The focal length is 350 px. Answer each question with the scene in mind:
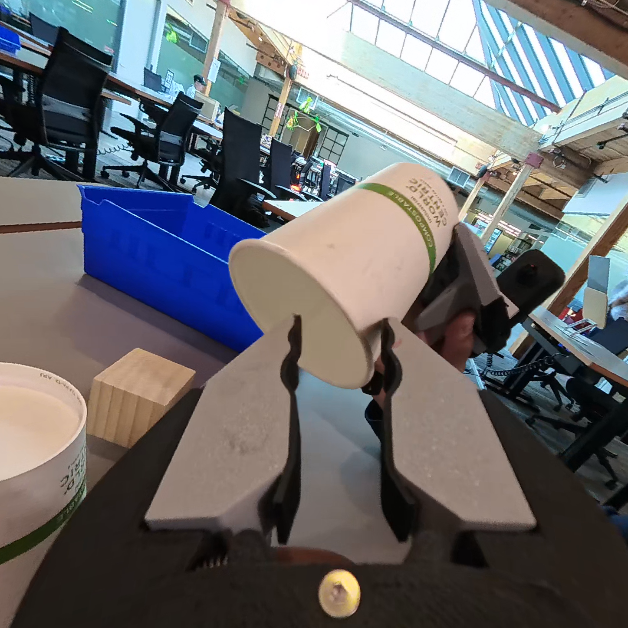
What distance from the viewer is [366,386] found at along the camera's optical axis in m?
0.29

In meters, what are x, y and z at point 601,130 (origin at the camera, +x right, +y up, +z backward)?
(4.011, 2.514, -4.795)

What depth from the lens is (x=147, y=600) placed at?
0.155 feet

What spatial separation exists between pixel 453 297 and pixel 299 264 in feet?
0.43

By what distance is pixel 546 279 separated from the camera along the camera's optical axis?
29.1 centimetres

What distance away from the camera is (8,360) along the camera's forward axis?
0.30 m

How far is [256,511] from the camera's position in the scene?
6.4 centimetres

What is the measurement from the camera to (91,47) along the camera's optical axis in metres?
2.49

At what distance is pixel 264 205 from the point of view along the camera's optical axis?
1806 millimetres

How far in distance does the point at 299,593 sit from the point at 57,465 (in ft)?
0.41

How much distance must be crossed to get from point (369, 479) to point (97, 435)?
234mm

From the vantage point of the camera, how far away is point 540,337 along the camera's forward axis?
2340 millimetres

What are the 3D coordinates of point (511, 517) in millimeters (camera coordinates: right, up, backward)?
(36, -37, -57)

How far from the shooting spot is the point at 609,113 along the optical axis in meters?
4.53

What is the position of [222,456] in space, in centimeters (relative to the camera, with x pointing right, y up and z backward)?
(-1.9, -3.1, -7.4)

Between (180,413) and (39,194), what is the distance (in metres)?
0.72

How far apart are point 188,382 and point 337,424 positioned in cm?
17.7
